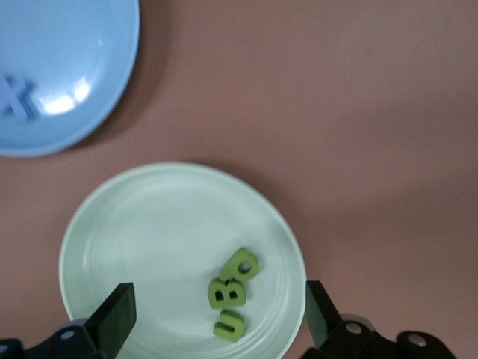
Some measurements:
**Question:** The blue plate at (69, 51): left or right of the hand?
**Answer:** left

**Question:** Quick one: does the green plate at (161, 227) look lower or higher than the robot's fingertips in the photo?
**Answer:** higher

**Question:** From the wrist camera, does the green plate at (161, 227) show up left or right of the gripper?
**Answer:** left

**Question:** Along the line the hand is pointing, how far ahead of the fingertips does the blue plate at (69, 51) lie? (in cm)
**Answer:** 8.0

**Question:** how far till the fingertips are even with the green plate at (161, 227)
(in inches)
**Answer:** 3.2

